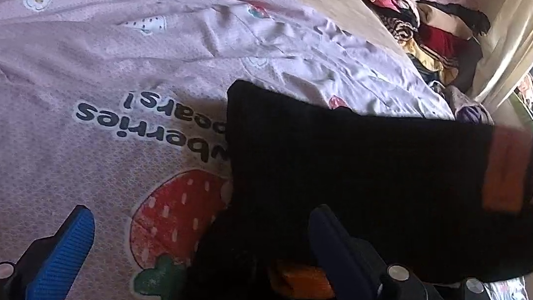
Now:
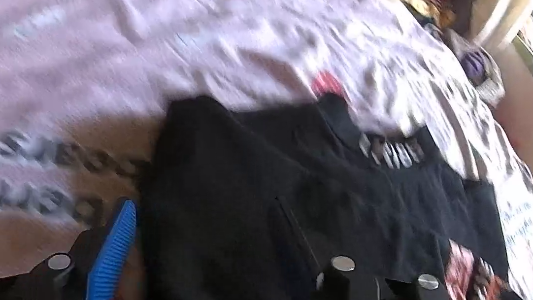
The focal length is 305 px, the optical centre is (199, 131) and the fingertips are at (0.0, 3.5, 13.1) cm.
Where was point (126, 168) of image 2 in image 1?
[219, 128]
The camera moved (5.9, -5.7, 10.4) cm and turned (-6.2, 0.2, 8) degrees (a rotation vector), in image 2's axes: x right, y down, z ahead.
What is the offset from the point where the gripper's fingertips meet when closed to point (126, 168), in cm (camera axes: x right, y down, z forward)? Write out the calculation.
Same point in image 1: (219, 128)
Lens distortion: small
Without the rotation = (219, 128) rotated by (6.2, -0.2, -8) degrees = (215, 92)
Shift in x = 215 − 126 = 89 px
Pixels from centre = 215 − 199 = 16 px
Depth = (focal length × move right − pixels from centre × move ahead) / shift = (305 × 5.9 − 16 × 10.4) / 89 = (1799.5 − 166.4) / 89 = 1633.1 / 89 = 18.3 cm
Right of the camera = (x − centre x) × depth / focal length = (126 − 199) × 18.3 / 305 = -4.4 cm
Down from the camera = (y − centre y) × depth / focal length = (168 − 131) × 18.3 / 305 = 2.2 cm
From the fingertips = (right, down, depth) − fingertips = (-4.4, 2.2, 18.3) − (0.0, 3.5, 13.1) = (-4.4, -1.3, 5.2) cm
Between the fingers? no
